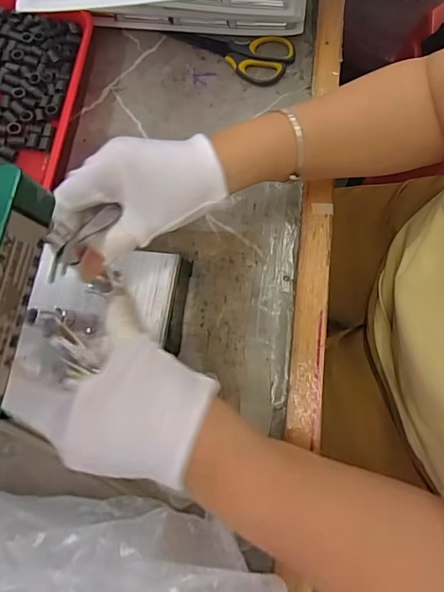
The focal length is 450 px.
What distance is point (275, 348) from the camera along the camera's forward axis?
0.413 m

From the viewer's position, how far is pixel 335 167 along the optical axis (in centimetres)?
33.8

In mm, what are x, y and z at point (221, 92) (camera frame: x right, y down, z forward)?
(-2, -224, 451)

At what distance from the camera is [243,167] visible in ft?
1.049

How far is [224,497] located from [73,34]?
45.0 cm

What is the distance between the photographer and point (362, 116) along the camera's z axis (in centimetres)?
31.8

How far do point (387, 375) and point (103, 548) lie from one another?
270mm

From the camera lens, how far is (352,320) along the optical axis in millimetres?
545

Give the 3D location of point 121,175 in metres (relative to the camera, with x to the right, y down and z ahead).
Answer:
(-0.063, -0.081, 0.290)

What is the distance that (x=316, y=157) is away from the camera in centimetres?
32.5

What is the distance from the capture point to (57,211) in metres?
0.301

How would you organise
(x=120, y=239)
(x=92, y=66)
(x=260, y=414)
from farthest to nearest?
(x=92, y=66)
(x=260, y=414)
(x=120, y=239)

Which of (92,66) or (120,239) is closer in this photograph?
(120,239)

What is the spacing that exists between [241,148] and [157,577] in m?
0.244

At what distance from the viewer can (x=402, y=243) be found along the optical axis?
0.445m

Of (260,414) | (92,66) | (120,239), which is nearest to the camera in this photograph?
(120,239)

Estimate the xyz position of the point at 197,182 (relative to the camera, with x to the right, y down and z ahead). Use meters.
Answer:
(-0.016, -0.080, 0.298)

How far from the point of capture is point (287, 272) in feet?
1.377

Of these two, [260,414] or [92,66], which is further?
[92,66]

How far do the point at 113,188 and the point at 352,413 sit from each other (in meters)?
0.334

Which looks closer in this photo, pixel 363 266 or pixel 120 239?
pixel 120 239

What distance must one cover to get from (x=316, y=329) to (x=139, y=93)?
307mm

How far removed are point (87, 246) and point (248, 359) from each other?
17.7 centimetres
